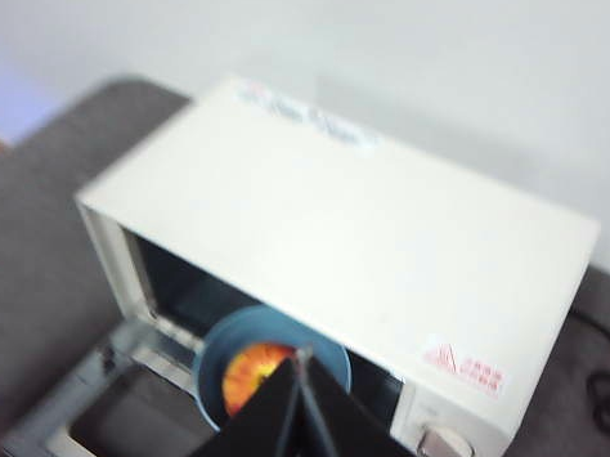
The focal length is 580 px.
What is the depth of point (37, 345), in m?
0.60
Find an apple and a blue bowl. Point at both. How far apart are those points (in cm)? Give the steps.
Apple: at (256, 363), depth ≈ 43.3 cm
Blue bowl: at (254, 325), depth ≈ 46.9 cm
Gap in the image plane ≈ 2.5 cm
Depth gap = 46.9 − 43.3 = 3.6 cm
Distance = √(gap in the image plane² + depth gap²) = √(2.5² + 3.6²) = 4.4 cm
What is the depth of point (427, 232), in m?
0.43
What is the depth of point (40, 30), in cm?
91.3
